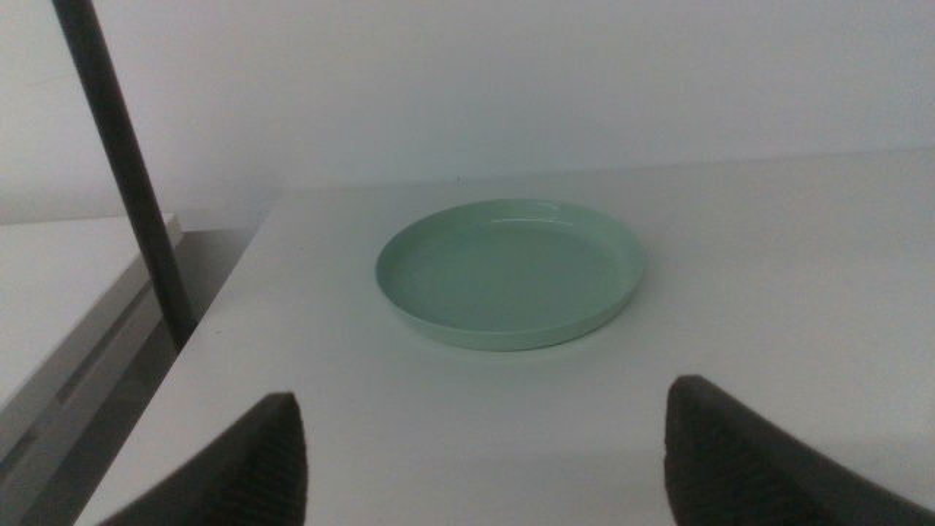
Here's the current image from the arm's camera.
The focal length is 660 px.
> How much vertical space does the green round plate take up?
1.9 centimeters.
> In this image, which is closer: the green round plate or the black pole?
The black pole.
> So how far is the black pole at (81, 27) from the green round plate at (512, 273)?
30.5 centimeters.
